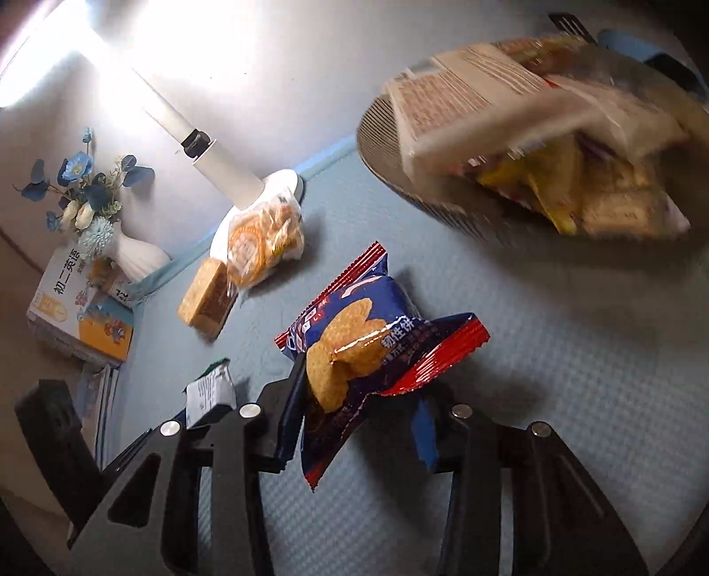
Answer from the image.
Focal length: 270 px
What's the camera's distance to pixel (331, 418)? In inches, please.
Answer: ~3.7 in.
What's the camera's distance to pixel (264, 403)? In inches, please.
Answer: ~3.3 in.
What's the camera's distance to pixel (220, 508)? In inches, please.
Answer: ~1.6 in.
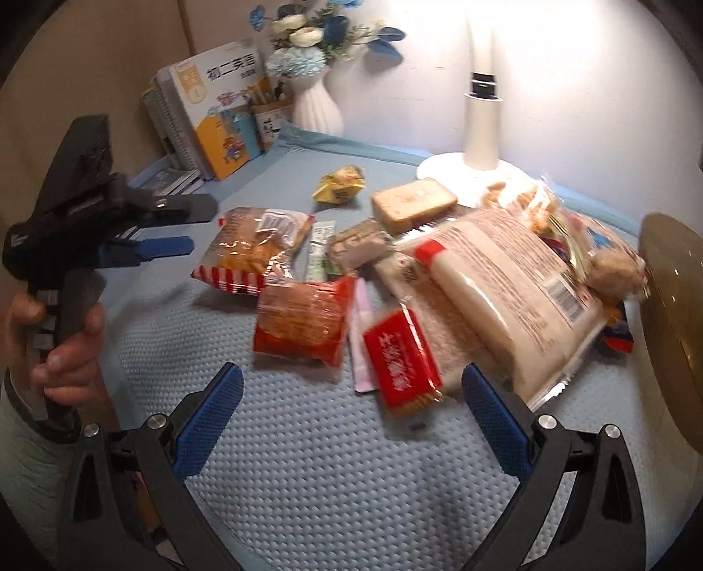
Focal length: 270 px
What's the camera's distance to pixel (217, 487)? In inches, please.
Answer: ~5.1 in.
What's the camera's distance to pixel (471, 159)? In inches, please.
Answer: ~11.8 in.
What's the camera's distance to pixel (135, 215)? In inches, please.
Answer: ~3.9 in.
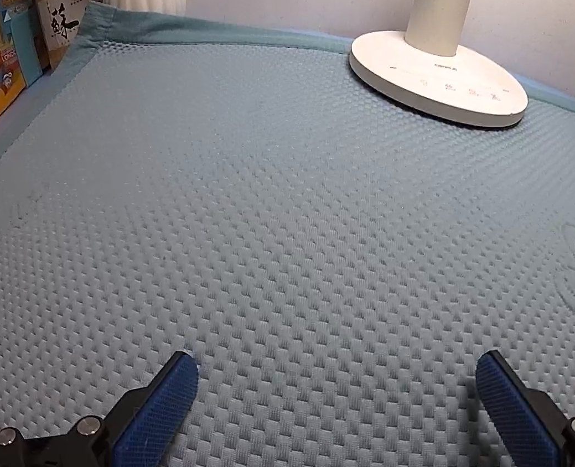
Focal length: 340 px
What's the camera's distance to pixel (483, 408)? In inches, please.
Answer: ~3.8 in.
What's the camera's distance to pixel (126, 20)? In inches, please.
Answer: ~10.4 in.
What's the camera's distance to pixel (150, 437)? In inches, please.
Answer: ~2.9 in.
